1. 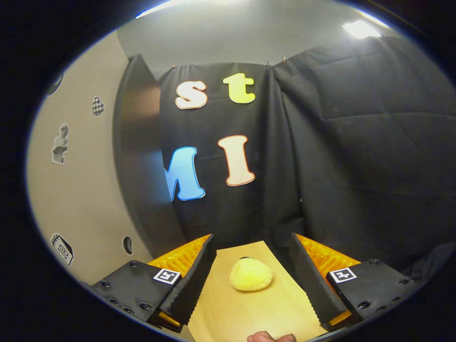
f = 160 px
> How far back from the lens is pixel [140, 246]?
25.5 cm
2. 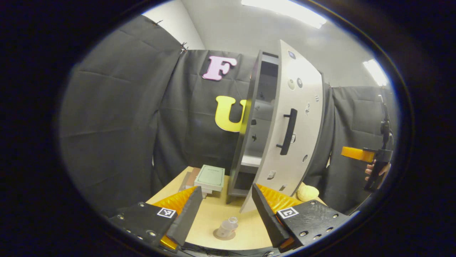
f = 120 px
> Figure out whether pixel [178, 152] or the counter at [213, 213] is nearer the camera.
the counter at [213, 213]
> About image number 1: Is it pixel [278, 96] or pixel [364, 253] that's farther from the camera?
pixel [278, 96]
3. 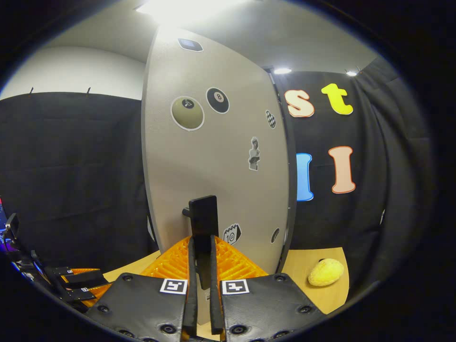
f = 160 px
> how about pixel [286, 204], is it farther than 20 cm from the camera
yes
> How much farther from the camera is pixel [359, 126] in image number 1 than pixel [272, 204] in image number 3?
11.9 cm
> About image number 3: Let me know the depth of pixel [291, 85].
83.3 cm
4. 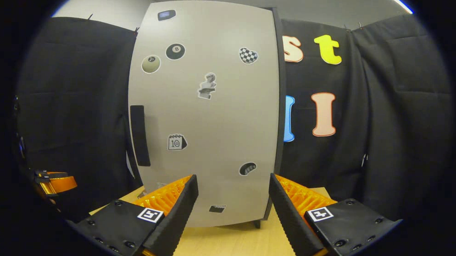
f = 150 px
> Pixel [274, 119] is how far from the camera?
31.9 cm
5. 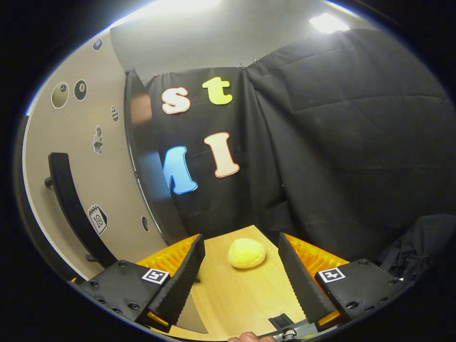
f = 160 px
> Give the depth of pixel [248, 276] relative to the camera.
48.8 cm
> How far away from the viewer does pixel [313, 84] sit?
59.5 cm
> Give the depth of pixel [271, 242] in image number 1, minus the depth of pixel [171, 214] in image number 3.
72.0 cm
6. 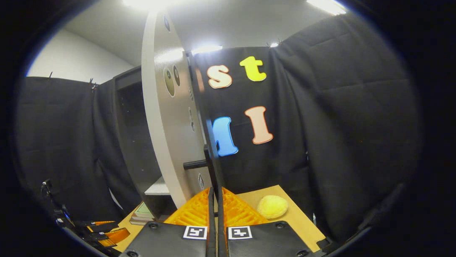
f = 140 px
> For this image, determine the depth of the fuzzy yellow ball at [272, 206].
56.3 cm
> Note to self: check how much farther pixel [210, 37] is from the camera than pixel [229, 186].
15.7 cm
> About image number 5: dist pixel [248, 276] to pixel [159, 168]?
63.4 cm
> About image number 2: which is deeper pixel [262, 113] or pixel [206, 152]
pixel [206, 152]
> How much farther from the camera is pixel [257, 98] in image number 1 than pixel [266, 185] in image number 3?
56.6 cm
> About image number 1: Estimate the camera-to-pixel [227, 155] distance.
81.9 cm
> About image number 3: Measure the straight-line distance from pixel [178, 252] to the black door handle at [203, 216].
4.5 cm
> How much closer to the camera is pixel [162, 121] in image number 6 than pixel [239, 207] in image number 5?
85.2 cm
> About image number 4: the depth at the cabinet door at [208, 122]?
28.9 cm
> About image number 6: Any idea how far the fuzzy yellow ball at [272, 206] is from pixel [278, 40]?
162.1 cm
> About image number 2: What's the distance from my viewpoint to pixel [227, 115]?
92.6 cm
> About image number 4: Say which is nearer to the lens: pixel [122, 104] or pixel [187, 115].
pixel [187, 115]
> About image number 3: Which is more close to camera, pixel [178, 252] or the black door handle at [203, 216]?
pixel [178, 252]
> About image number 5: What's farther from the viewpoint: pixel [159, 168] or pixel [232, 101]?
pixel [232, 101]
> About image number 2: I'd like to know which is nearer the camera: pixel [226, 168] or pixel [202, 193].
pixel [202, 193]
